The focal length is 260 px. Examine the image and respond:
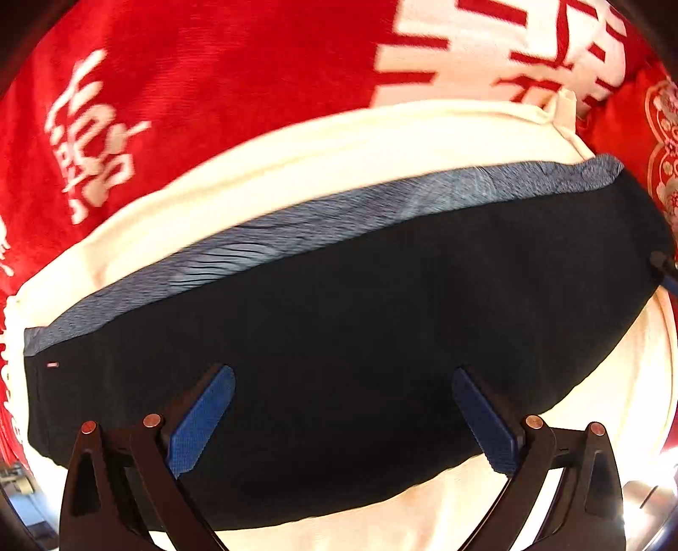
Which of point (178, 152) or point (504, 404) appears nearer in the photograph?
point (504, 404)

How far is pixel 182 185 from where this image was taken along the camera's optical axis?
142 mm

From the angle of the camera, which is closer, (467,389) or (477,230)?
(467,389)

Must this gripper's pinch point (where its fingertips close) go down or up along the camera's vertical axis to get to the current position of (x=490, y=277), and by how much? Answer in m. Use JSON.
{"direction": "up", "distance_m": 0.042}

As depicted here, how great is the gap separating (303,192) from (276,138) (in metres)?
0.041

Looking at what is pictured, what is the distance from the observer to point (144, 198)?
0.455 feet

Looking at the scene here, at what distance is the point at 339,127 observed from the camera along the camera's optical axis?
0.145 m

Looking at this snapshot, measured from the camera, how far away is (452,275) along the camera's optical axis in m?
0.145

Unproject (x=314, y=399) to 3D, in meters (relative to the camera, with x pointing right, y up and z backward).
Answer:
(-0.013, -0.056, -0.124)

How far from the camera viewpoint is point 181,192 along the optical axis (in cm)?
14.3

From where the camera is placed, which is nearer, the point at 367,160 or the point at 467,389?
the point at 467,389

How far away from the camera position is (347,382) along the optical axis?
0.127 m

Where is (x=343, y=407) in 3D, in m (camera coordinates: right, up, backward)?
(0.001, -0.059, -0.122)

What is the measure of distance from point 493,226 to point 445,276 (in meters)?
0.059

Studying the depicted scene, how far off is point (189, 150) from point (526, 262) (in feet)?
0.756

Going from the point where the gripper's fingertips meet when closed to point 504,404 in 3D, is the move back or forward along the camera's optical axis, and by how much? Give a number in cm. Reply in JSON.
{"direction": "back", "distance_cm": 5.7}

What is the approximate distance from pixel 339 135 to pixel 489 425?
173 millimetres

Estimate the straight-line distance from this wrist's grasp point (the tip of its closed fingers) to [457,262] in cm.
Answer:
8.9

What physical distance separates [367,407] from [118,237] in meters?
0.206

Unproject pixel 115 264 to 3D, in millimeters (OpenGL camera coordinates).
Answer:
(-174, 19, -147)

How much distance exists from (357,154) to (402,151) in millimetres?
31

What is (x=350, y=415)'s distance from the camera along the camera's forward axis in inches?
4.70

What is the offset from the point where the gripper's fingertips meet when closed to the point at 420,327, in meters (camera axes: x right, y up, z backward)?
(0.043, 0.015, -0.004)

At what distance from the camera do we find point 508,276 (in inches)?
5.56

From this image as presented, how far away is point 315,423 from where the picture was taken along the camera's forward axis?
0.390 feet
